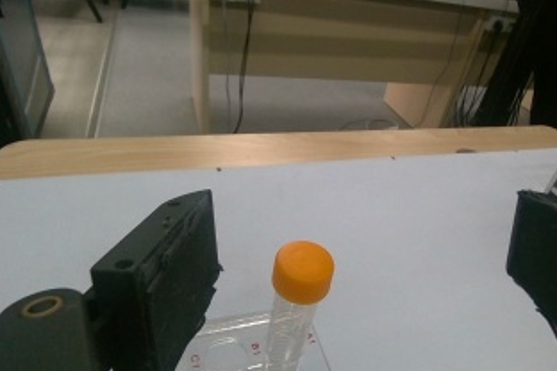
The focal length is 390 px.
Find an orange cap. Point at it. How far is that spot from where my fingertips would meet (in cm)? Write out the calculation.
Where the fingertips would meet: pixel (357, 213), depth ≈ 11.2 cm
Orange cap: pixel (302, 266), depth ≈ 13.1 cm
Forward = object depth - fingertip depth = 13.1 - 11.2 = 1.9 cm
Right of the fingertips ≈ -1.7 cm
Down from the fingertips ≈ 1.8 cm
Total distance = sqrt(forward^2 + right^2 + down^2) = sqrt(1.9^2 + (-1.7)^2 + 1.8^2) = 3.1 cm
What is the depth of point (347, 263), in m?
0.307
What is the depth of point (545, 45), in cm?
135.3
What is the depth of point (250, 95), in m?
2.206
